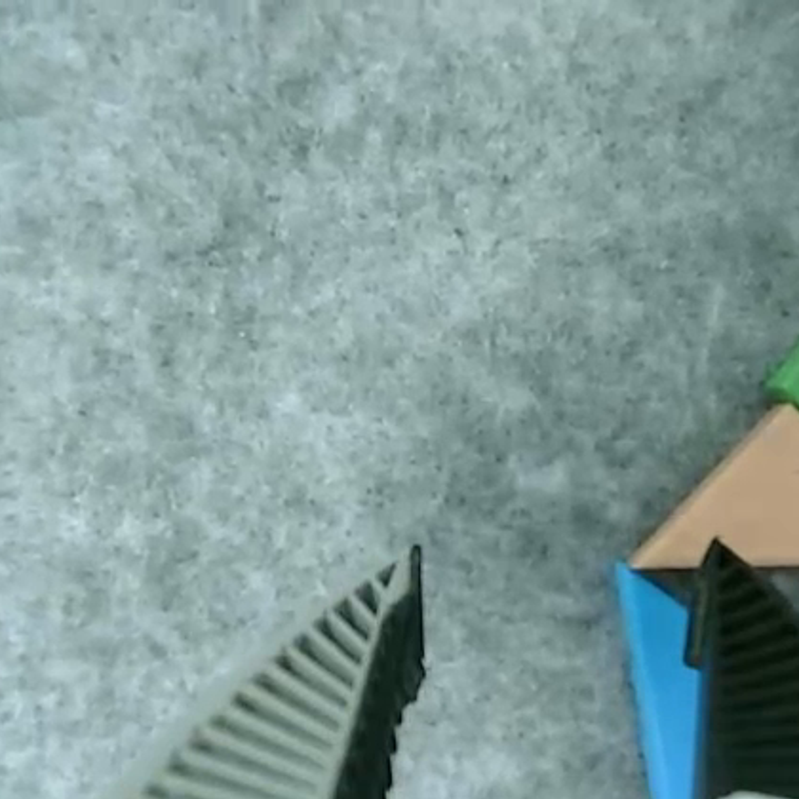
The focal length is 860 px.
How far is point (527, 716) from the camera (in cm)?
13.9
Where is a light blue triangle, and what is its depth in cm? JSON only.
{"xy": [659, 723], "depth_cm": 13.2}
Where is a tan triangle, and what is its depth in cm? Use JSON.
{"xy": [790, 510], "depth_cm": 12.7}
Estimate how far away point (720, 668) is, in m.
0.098
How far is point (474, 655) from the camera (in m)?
0.139
